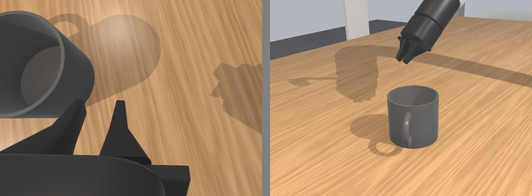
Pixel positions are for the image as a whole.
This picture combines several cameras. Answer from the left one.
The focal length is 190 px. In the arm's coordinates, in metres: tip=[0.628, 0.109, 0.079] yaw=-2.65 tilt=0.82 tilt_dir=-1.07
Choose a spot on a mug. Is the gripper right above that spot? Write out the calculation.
Mug: at (30, 68)
Going straight down, the gripper lands at: (127, 112)
Error right in the image ≈ -0.121 m
Error up in the image ≈ 0.051 m
Image right, in the arm's axes = (cos(yaw), sin(yaw)) = (cos(-2.65), sin(-2.65)) = (-0.882, -0.472)
Image up, in the arm's axes = (-sin(yaw), cos(yaw)) = (0.472, -0.882)
Move = error right · image right + error up · image up = -0.121 · (-0.882, -0.472) + 0.051 · (0.472, -0.882) = (0.131, 0.012) m
Goal = tip + move = (0.628, 0.109) + (0.131, 0.012) = (0.759, 0.121) m
Length of the move = √(0.131² + 0.012²) = 0.132 m
Lined up (within 0.02 m)? 0.132 ≥ 0.02, so no
